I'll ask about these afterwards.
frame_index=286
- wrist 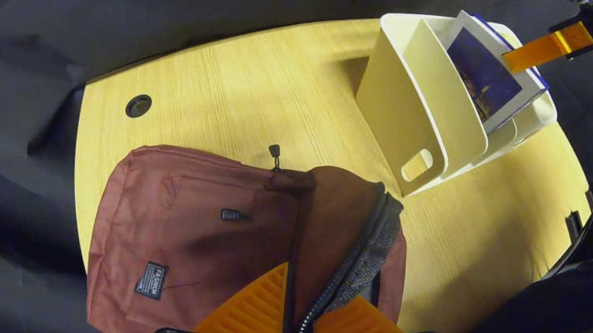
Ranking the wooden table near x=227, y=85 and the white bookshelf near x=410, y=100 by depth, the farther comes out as the wooden table.
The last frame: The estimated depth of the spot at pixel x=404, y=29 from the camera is 32.8 centimetres.
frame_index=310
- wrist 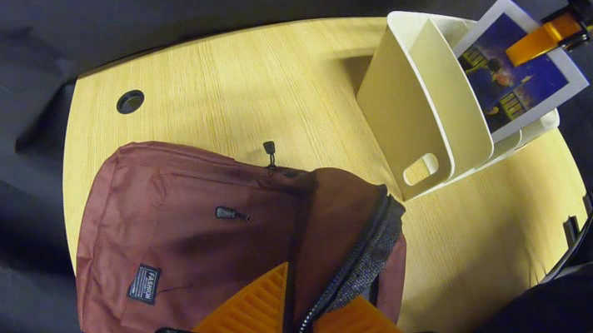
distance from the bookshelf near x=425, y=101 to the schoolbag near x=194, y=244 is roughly 33.0 centimetres
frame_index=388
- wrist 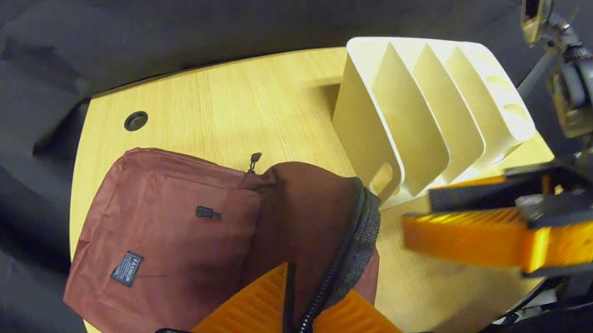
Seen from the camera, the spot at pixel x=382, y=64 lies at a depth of 41.0 centimetres.
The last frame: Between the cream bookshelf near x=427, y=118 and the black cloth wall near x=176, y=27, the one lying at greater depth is the black cloth wall.
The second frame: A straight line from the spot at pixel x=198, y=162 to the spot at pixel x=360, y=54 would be 39.8 centimetres long.
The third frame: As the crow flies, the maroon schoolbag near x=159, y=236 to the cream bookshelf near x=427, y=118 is 41.0 centimetres.
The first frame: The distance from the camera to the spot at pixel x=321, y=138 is 42.5 centimetres.
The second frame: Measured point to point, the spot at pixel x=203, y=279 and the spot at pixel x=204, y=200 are 11.1 centimetres apart.
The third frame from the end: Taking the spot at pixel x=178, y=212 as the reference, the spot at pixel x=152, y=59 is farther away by 17.3 centimetres.
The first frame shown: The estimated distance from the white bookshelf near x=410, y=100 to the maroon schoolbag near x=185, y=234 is 33.6 centimetres.
